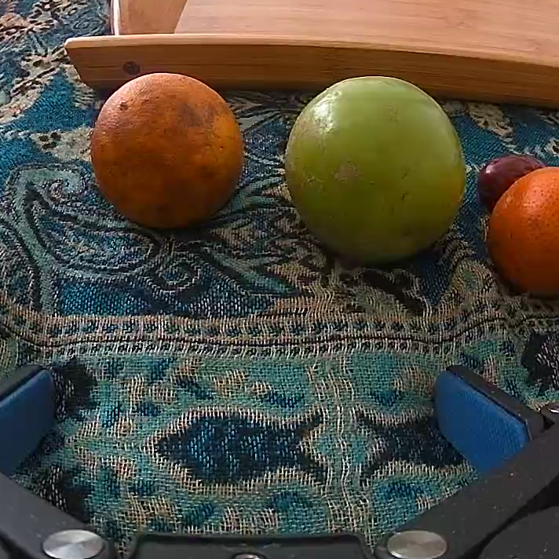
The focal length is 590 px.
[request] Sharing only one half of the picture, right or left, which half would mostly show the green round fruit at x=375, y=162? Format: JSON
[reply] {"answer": "right"}
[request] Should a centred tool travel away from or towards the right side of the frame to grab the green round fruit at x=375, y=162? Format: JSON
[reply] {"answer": "towards"}
